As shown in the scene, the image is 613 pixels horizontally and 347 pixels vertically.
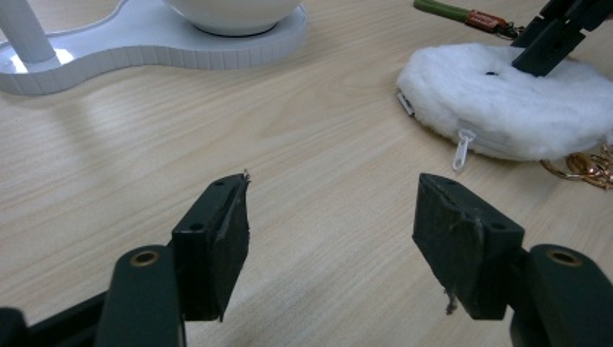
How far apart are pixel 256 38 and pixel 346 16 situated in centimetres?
13.7

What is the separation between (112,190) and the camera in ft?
0.505

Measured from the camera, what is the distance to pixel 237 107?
21.0 cm

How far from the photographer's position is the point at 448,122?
0.199 meters

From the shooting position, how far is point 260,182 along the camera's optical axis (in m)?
0.166

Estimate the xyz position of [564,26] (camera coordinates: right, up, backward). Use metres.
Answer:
(0.175, 0.099, -0.211)

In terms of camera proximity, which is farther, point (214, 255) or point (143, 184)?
point (143, 184)

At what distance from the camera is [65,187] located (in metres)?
0.152

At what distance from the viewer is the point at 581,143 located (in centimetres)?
18.2

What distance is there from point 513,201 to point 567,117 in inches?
2.34

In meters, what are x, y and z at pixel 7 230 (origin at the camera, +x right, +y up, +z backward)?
(-0.128, -0.024, -0.134)

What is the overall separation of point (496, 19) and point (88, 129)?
39.7 centimetres

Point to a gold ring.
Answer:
[577,168]

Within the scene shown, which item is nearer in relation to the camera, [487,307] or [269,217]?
[487,307]

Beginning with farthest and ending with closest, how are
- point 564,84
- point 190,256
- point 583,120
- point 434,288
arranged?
point 564,84 > point 583,120 > point 434,288 > point 190,256

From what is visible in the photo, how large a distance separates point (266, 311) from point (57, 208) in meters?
0.109

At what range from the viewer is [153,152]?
174 mm

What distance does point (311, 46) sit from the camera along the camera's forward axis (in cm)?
28.2
